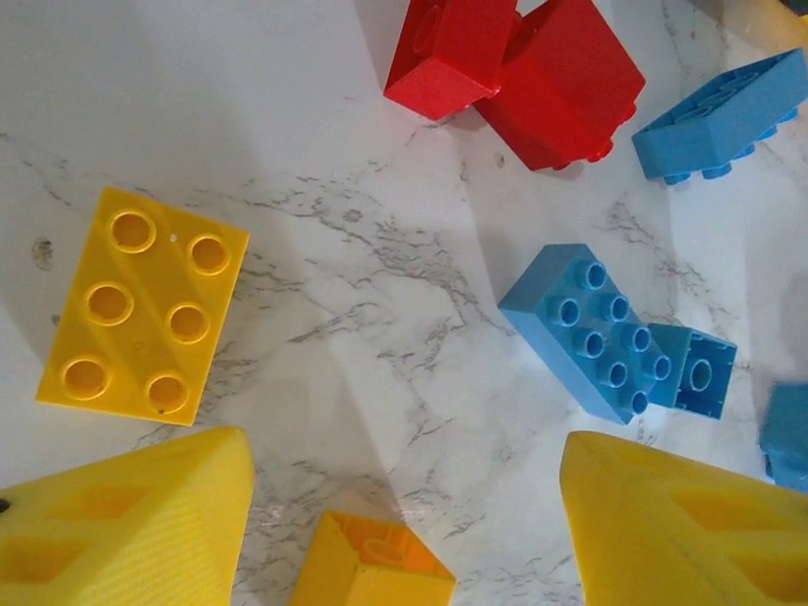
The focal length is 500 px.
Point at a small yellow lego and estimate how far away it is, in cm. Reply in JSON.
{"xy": [373, 568], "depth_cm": 12.5}
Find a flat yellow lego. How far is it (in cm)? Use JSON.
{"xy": [139, 303], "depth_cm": 10.7}
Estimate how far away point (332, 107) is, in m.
0.143
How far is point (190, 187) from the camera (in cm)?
12.9
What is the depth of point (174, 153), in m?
0.126
